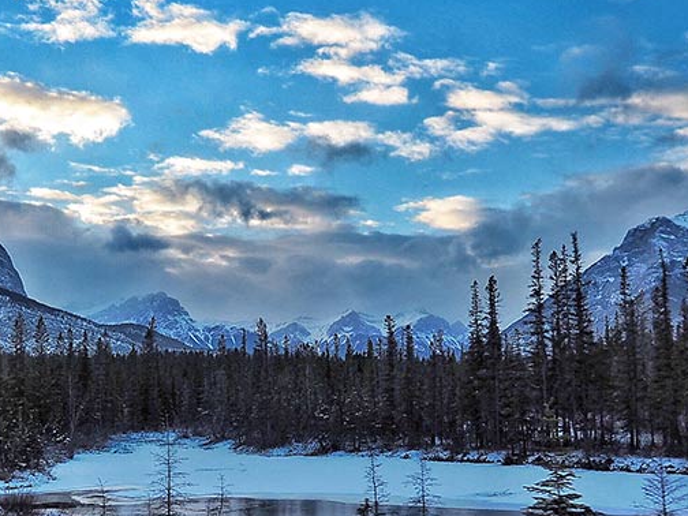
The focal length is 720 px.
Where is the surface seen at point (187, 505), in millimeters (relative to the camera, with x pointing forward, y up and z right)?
(35171, -12468, -7857)

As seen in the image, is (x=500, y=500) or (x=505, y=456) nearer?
(x=500, y=500)

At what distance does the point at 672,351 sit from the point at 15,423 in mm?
55297

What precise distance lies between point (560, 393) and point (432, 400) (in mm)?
16662

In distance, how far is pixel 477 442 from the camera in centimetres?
6835

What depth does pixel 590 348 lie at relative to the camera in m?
63.2

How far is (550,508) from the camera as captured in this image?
42.7 feet

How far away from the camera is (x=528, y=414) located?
62.4 m

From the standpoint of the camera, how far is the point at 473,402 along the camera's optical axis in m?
68.5

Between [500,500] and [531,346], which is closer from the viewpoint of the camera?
[500,500]

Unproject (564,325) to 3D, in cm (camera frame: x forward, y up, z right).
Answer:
(6730, -632, 2037)

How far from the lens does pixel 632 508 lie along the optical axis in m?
33.0

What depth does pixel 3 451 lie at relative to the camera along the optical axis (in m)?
54.1

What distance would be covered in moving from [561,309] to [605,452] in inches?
617

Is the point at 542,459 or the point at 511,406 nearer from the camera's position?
the point at 542,459

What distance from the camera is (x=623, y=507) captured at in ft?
110

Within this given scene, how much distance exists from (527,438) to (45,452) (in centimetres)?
4420

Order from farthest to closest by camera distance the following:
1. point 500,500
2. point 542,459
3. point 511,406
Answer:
point 511,406 → point 542,459 → point 500,500

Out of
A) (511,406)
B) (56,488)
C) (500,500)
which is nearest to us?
(500,500)

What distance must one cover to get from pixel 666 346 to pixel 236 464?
37488 millimetres

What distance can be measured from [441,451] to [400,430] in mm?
12165

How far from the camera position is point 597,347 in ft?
207

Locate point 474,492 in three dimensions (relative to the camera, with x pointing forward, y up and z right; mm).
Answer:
(41268, -13566, 7536)
